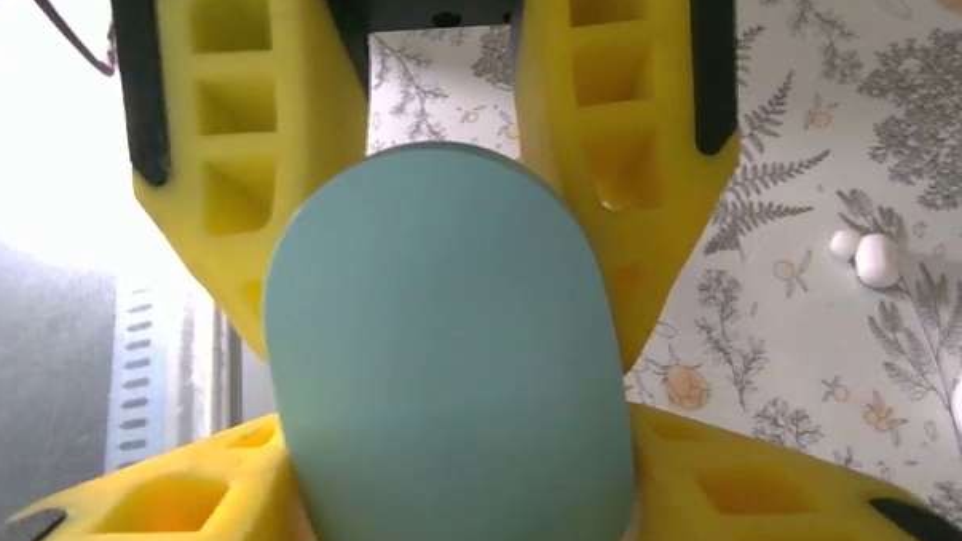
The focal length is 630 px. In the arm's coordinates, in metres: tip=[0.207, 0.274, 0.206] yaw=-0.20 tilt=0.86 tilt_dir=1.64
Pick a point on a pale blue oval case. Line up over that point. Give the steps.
Pale blue oval case: at (442, 347)
Going straight down, the gripper lands at: (464, 436)
Gap right in the image ≈ 0.007 m (measured in the arm's xy plane; from this camera angle, the point appears left of the landing spot)
Gap up in the image ≈ 0.009 m
Image right, in the arm's axes = (cos(yaw), sin(yaw)) = (cos(-0.20), sin(-0.20)) = (0.980, -0.199)
Image up, in the arm's axes = (-sin(yaw), cos(yaw)) = (0.199, 0.980)
Move = gap right × image right + gap up × image up = 0.007 × (0.980, -0.199) + 0.009 × (0.199, 0.980) = (0.009, 0.007) m
Target = tip + move = (0.207, 0.274) + (0.009, 0.007) = (0.216, 0.281) m
Distance to move = √(0.009² + 0.007²) = 0.011 m
Already lined up (within 0.02 m)? 0.011 < 0.02, so yes
